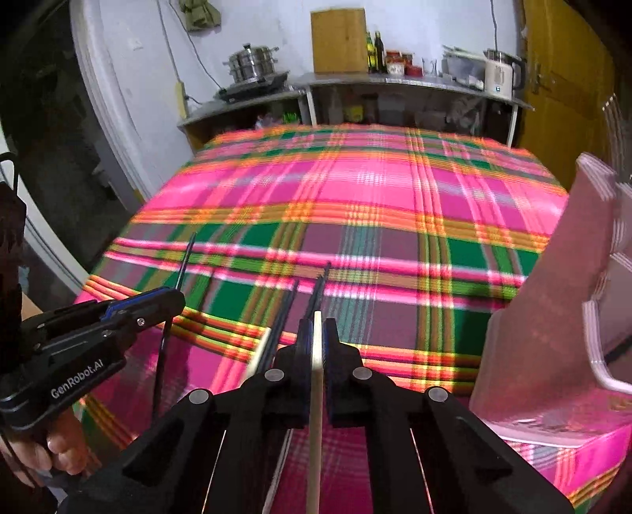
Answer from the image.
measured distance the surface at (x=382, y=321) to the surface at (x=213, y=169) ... 38 cm.
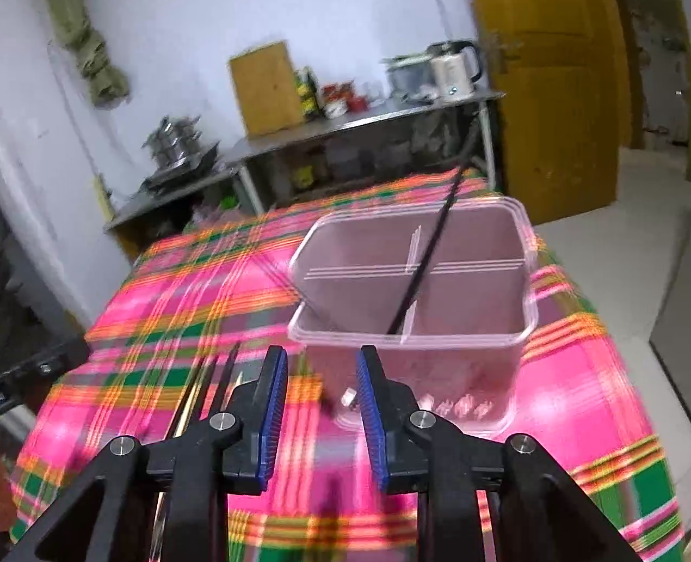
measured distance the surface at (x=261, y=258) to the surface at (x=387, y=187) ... 28 cm.
